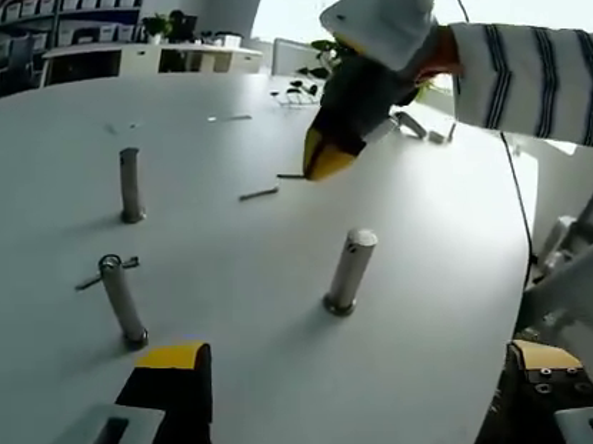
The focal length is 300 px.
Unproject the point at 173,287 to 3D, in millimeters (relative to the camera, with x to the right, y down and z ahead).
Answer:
(-93, 48, 210)

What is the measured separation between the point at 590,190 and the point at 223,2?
5642mm

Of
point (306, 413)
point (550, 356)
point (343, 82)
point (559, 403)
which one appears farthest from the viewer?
point (343, 82)

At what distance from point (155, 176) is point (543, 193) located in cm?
245.6

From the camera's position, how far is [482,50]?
183mm

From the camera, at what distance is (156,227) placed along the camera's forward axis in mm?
261

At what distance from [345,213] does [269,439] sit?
261 millimetres

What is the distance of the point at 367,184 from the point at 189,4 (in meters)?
5.585

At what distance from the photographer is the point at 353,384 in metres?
0.170

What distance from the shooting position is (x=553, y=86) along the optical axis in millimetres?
162

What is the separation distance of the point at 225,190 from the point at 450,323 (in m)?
0.270

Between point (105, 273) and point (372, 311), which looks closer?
point (105, 273)

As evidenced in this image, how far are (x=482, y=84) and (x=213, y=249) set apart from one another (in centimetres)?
26.7

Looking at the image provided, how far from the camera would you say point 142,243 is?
240 mm

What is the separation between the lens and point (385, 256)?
11.46 inches

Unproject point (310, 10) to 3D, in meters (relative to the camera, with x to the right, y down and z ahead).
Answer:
(0.055, -2.507, 2.989)

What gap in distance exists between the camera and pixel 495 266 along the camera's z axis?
31.1 centimetres

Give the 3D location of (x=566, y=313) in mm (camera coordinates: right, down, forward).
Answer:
(264, 97, 204)

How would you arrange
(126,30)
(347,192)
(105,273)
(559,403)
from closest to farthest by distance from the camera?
(559,403), (105,273), (347,192), (126,30)

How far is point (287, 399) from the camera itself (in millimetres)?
156

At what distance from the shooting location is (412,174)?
20.28 inches

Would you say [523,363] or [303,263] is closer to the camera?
[523,363]
